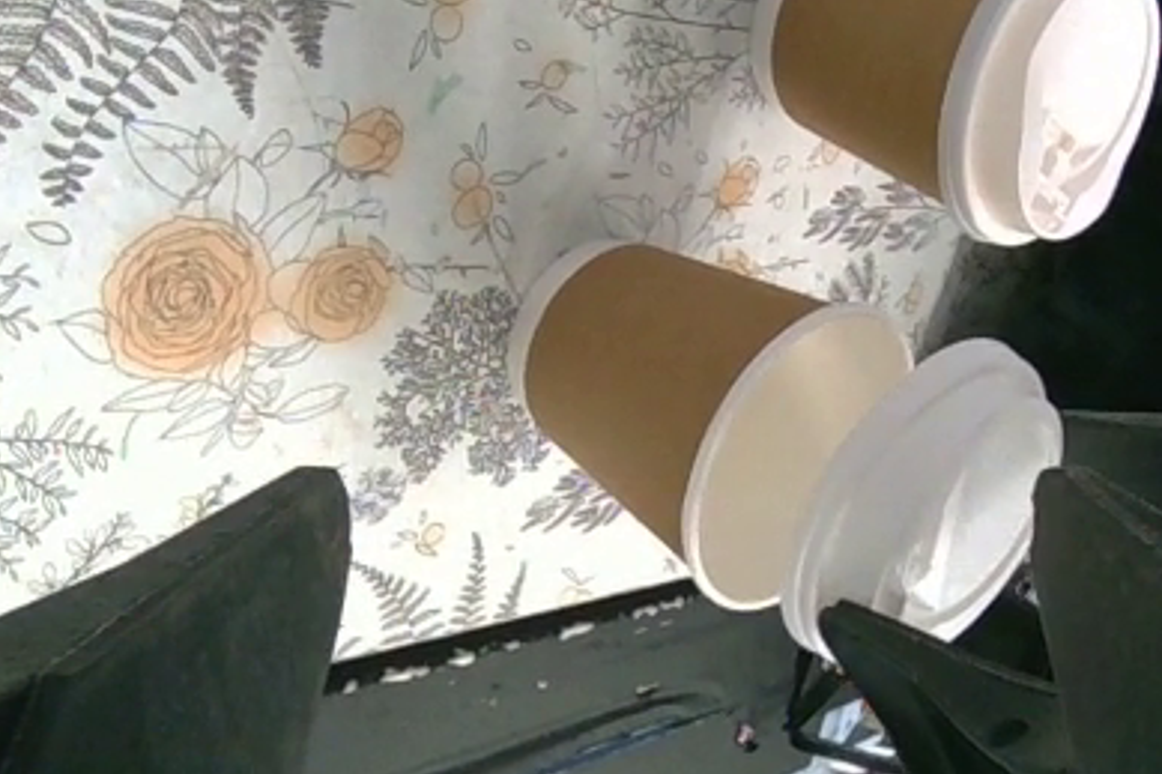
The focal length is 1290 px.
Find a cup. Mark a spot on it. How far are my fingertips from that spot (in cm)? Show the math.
Where the fingertips would meet: at (695, 477), depth ≈ 14.9 cm
Cup: at (957, 49), depth ≈ 33.5 cm
Ahead = object depth - fingertip depth = 33.5 - 14.9 = 18.6 cm
Right of the fingertips ≈ 6.6 cm
Down from the fingertips ≈ -8.8 cm
Distance = sqrt(ahead^2 + right^2 + down^2) = sqrt(18.6^2 + 6.6^2 + (-8.8)^2) = 21.6 cm
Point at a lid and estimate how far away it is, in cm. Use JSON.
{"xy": [915, 539], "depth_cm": 29.7}
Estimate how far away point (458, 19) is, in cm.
32.3
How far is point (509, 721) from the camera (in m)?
0.442
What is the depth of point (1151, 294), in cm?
50.7
